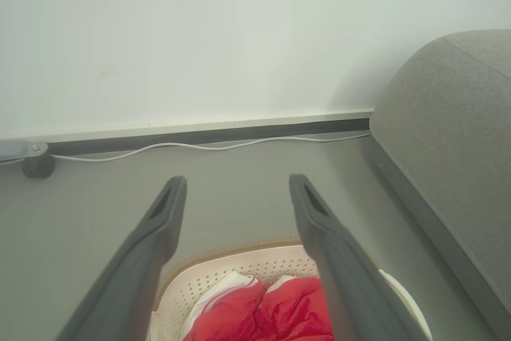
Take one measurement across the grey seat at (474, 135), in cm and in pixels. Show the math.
True span ~ 46.0 cm
Edge pixels: (474, 31), (474, 302)
Apparent span = 302 - 31 = 271 px
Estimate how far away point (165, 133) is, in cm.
64.7
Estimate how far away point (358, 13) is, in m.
0.527
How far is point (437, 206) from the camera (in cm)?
43.7
